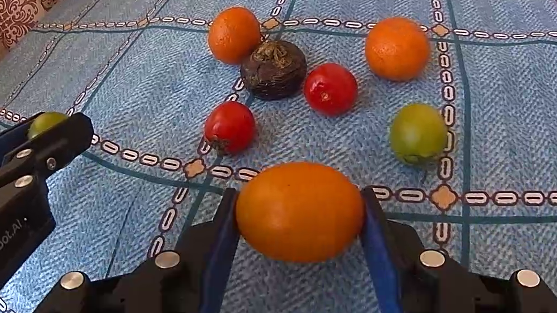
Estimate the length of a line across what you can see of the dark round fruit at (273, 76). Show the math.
Real size ≈ 3.5 cm
Opposite edges: (273, 39), (273, 100)
Size in pixels = 100 - 39 = 61 px
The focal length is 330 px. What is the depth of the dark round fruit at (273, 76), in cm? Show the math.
Distance = focal length * real size / size in pixels = 330 * 3.5 / 61 = 18.9 cm
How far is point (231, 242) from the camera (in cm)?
9.8
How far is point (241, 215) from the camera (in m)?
0.10
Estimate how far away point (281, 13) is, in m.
0.25
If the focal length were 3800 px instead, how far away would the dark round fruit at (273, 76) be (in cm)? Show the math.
Distance = focal length * real size / size in pixels = 3800 * 3.5 / 61 = 218.0 cm
